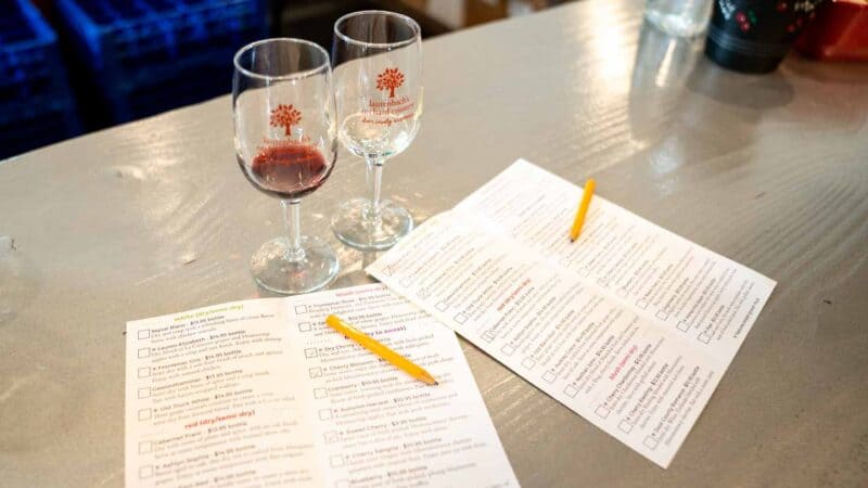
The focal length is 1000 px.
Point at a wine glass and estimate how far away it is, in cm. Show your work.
Pixel: (286, 150)
Edge pixels: (278, 39), (295, 293)
Apparent size = sqrt((295 - 278)**2 + (293 - 39)**2) = 255 px
True size ~ 15.8 cm
Depth = focal length * true size / apparent size = 1000 * 15.8 / 255 = 62.0 cm
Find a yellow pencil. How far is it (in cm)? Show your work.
Pixel: (380, 349)
Edge pixels: (326, 318), (436, 383)
Apparent size = sqrt((436 - 326)**2 + (383 - 318)**2) = 128 px
True size ~ 7.9 cm
Depth = focal length * true size / apparent size = 1000 * 7.9 / 128 = 61.7 cm
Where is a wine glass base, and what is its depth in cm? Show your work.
Pixel: (291, 270)
Edge pixels: (251, 268), (337, 265)
Apparent size = sqrt((337 - 251)**2 + (268 - 265)**2) = 86 px
True size ~ 5.9 cm
Depth = focal length * true size / apparent size = 1000 * 5.9 / 86 = 68.6 cm
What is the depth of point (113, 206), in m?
0.712
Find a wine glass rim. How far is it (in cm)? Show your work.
Pixel: (289, 75)
Edge pixels: (232, 60), (330, 59)
Apparent size = sqrt((330 - 232)**2 + (60 - 59)**2) = 98 px
True size ~ 6.0 cm
Depth = focal length * true size / apparent size = 1000 * 6.0 / 98 = 61.2 cm
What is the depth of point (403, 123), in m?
0.671
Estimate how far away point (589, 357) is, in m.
0.631
